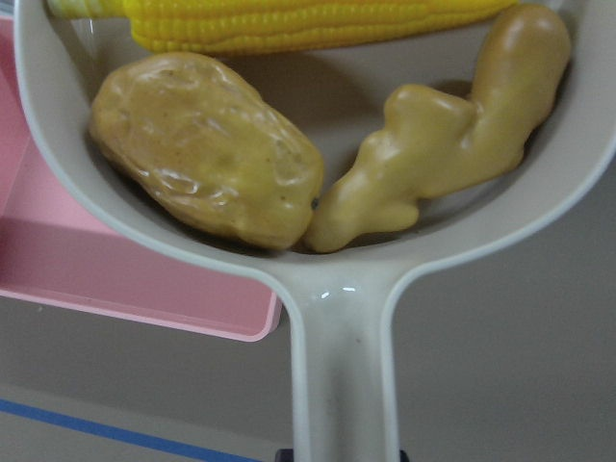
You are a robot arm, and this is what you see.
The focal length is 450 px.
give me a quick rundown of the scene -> A pale grey pan with its handle pointing toward the bottom of the image holds a yellow corn cob, a lumpy tan potato-like item and a knobbly ginger-like piece. Part of a pink tray shows to the left, partly behind the pan. They're on a grey surface with a blue stripe at the lower left.
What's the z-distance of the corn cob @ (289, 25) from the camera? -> 17.1 centimetres
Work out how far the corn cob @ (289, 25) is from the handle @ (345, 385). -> 13.1 centimetres
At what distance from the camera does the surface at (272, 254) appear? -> 15.9 centimetres
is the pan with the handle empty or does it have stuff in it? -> It has stuff in it: a yellow corn cob and two tan, food-like items.
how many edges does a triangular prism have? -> A triangular prism has nine edges.
